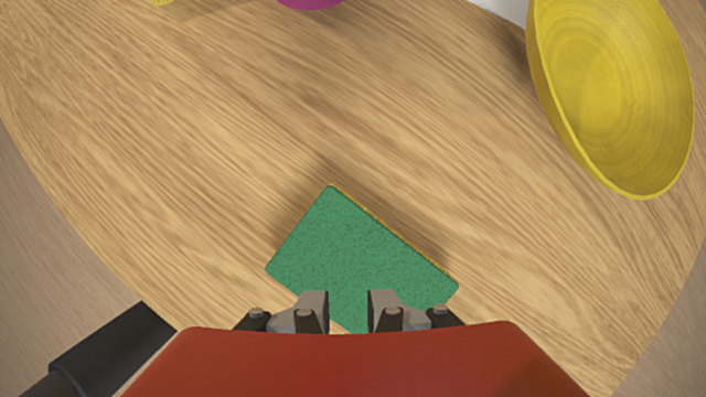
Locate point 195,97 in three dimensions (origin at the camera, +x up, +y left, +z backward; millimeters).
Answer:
(76, 118, -203)

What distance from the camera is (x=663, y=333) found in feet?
2.983

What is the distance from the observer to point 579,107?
0.195 m

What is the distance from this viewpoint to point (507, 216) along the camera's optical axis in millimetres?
210

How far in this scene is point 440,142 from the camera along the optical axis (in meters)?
0.205

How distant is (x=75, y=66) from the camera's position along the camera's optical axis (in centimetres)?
19.8

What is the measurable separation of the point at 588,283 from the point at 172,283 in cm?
36.3

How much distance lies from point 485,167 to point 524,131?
0.142 feet

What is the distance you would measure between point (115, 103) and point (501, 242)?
1.109 feet

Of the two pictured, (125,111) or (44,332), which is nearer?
(125,111)

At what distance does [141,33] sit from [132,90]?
53 millimetres

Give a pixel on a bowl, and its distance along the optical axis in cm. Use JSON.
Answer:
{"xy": [613, 89], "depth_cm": 19.2}

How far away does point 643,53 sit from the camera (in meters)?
0.168

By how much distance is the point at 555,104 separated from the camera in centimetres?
14.1

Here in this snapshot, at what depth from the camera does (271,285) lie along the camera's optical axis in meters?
0.217

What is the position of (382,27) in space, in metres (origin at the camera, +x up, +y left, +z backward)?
(0.123, -0.021, -0.197)

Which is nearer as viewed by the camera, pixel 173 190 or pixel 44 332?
pixel 173 190

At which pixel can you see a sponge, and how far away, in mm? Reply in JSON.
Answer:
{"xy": [355, 260], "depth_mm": 186}

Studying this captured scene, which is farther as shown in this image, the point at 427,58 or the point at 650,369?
the point at 650,369
